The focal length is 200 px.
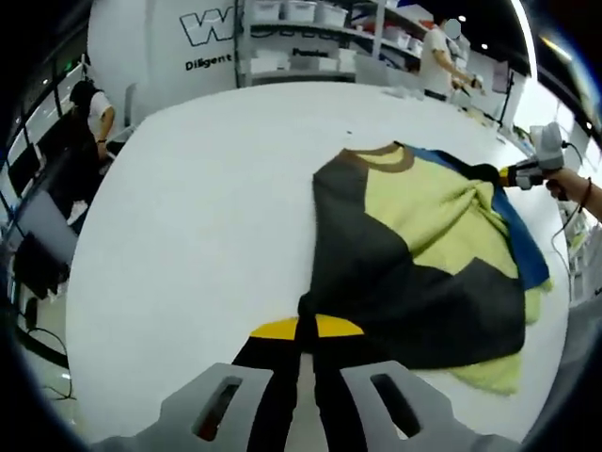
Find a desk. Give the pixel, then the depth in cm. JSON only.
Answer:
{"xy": [207, 207], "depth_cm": 19.2}

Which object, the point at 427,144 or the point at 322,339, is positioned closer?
the point at 322,339

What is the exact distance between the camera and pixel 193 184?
0.714ft

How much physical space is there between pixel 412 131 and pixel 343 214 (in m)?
0.379

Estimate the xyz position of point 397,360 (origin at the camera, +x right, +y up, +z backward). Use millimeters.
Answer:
(62, -90, -102)

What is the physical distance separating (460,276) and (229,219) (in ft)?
0.698

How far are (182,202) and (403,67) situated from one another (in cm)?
388.1

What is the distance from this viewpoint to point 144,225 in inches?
6.76

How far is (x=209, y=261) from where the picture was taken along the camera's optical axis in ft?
0.496

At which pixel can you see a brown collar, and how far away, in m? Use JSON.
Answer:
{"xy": [375, 155], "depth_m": 0.267}

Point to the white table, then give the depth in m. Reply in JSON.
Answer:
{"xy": [189, 235], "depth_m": 0.167}

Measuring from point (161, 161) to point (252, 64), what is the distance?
1.683 m

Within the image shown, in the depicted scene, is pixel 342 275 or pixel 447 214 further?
pixel 447 214

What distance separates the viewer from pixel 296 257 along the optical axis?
0.522 feet

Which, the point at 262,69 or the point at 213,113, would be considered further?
the point at 262,69

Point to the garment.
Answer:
(414, 254)

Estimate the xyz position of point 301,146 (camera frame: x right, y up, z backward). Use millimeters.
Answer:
(-6, 118, -282)

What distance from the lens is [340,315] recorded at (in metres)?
0.112

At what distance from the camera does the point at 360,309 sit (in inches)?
4.64

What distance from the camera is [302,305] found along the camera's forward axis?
0.375 feet

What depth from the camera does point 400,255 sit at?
135 millimetres
